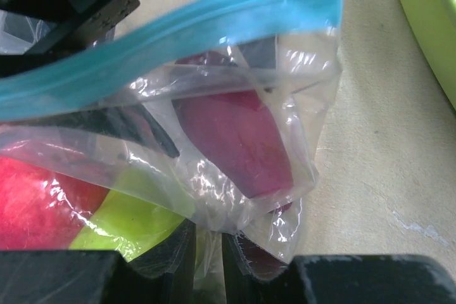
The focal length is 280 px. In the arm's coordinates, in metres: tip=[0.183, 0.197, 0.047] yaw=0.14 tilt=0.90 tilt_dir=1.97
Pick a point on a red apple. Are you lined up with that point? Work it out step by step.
Red apple: at (35, 204)
Where the gripper would land if it went straight down: (225, 216)
Offset right in the image: about -0.105 m
Offset up in the image: about 0.010 m
Image right, in the arm's axes = (cos(yaw), sin(yaw)) = (cos(0.14), sin(0.14)) = (0.990, 0.140)
Image up, in the arm's axes = (-sin(yaw), cos(yaw)) = (-0.140, 0.990)
Move = offset right * image right + offset up * image up = -0.105 * (0.990, 0.140) + 0.010 * (-0.140, 0.990) = (-0.105, -0.005) m
Goal = tip + move = (0.183, 0.197) + (-0.105, -0.005) = (0.078, 0.192) m
Distance to move = sqrt((-0.105)^2 + (-0.005)^2) = 0.105 m
Lined up (within 0.02 m)? 0.105 >= 0.02, so no
